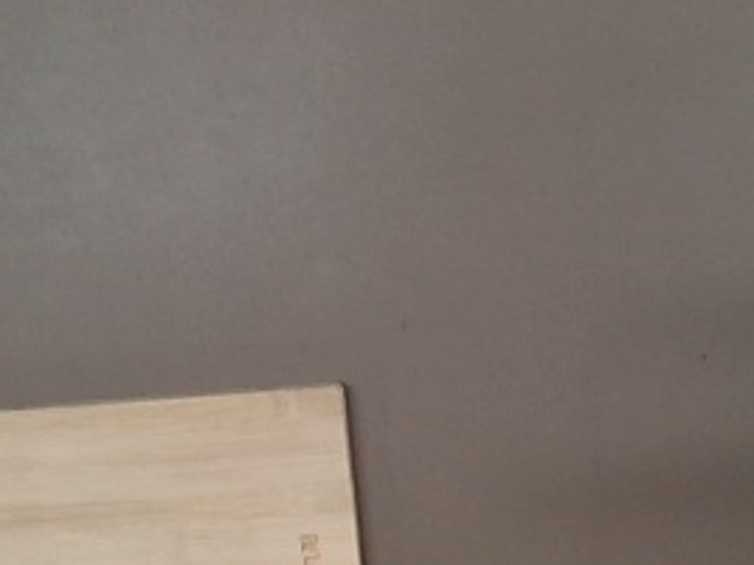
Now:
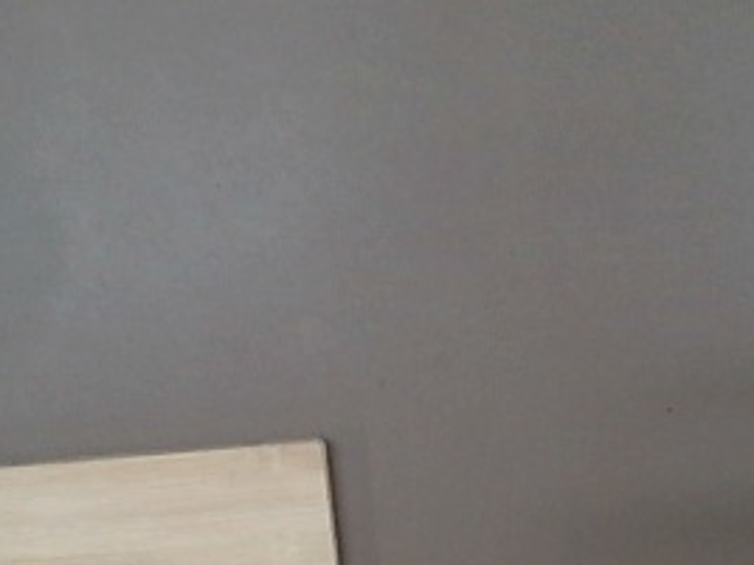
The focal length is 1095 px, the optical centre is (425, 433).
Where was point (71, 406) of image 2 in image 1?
[77, 347]
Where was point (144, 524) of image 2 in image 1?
[154, 471]
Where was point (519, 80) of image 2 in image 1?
[552, 3]
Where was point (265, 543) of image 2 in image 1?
[281, 492]
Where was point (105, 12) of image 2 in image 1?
out of view
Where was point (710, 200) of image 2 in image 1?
[752, 136]
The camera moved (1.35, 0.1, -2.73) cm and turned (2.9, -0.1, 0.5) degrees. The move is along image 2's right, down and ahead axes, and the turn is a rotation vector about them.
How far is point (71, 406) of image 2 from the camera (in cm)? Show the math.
Match in image 1: (77, 347)
Lens distortion: small
With the camera's turn undone = (77, 347) rotated by (-2.9, 0.1, -0.5) degrees = (80, 406)
Disparity in x = 80 − 71 = 9 px, too small to triangulate
Estimated depth ≈ 64.7 cm
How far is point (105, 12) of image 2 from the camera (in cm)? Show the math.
Match in image 1: out of view, so can't triangulate
Estimated depth ≈ 61.3 cm
